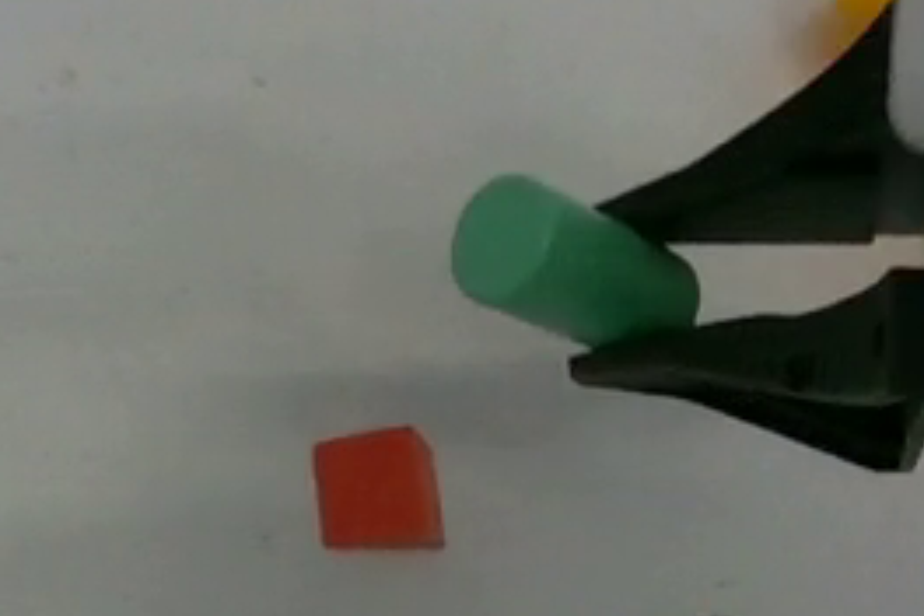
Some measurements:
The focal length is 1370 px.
- Which of the green round block near (540, 253) or the red block near (369, 477) has the larger y coordinate if y increases downward in the image?
(A) the green round block (B) the red block
- (B) the red block
- If this photo were mirrored left-to-right, would the green round block near (540, 253) then appear to the left of the red block near (369, 477)?
(A) yes (B) no
- (A) yes
- To shift the view from the green round block near (540, 253) toward the red block near (369, 477), should the camera pan right or left?
(A) left (B) right
- (A) left
